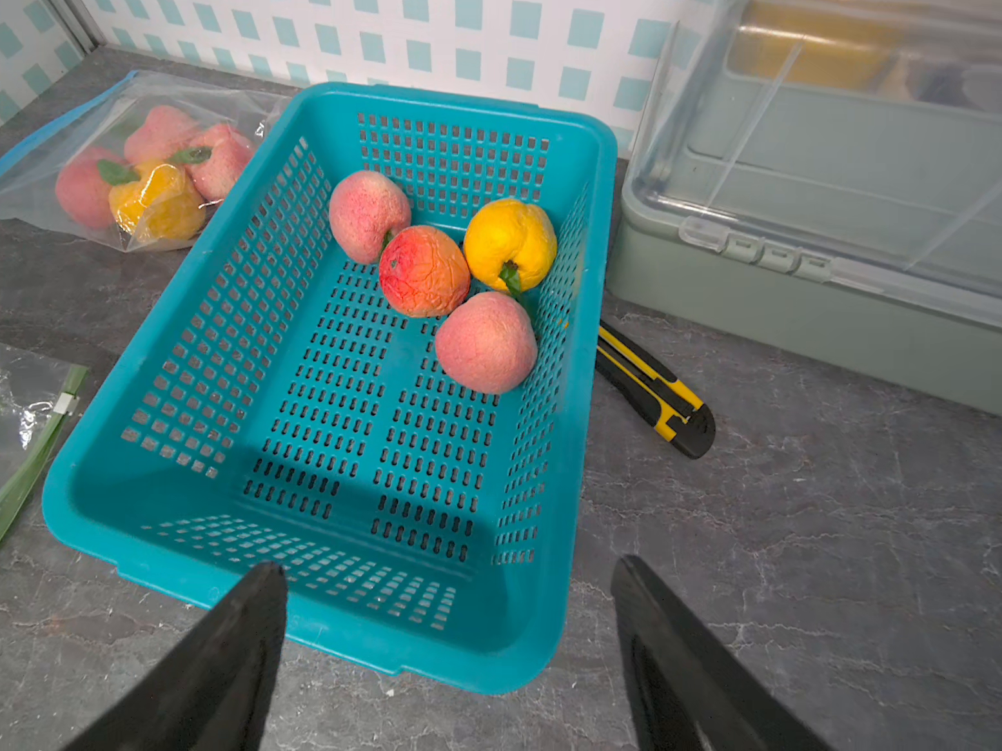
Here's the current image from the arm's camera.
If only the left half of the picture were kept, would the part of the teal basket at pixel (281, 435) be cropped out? no
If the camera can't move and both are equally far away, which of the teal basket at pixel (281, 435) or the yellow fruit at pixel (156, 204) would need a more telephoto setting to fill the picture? the yellow fruit
